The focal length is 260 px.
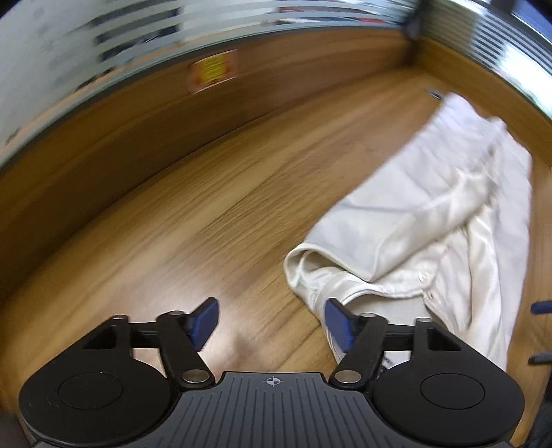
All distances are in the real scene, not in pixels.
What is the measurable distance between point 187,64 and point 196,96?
4.6 cm

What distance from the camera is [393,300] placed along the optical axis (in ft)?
0.695

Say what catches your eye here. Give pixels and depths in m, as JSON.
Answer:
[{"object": "cream white shirt", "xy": [431, 221], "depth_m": 0.258}, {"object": "orange sticker", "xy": [212, 71], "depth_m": 0.273}, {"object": "wooden desk", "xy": [207, 214], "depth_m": 0.258}]

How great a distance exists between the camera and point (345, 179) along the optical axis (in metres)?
0.289

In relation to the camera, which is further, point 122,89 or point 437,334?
point 122,89

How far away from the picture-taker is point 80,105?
0.601 feet

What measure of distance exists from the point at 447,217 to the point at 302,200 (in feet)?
0.576

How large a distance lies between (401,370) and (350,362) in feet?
0.050

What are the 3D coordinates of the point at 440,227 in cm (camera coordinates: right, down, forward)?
(18.5, -1.5, 25.3)

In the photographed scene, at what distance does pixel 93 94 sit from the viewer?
0.186m

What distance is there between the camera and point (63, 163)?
20.4 centimetres

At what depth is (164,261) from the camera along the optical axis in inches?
8.99

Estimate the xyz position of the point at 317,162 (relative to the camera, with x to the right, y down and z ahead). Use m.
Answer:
(0.050, -0.093, 0.303)

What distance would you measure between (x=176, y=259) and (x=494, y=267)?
1.160 ft

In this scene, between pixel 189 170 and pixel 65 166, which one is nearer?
pixel 65 166

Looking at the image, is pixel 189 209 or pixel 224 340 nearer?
pixel 224 340

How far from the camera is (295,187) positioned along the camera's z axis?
0.922ft

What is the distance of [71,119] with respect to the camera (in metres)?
0.184
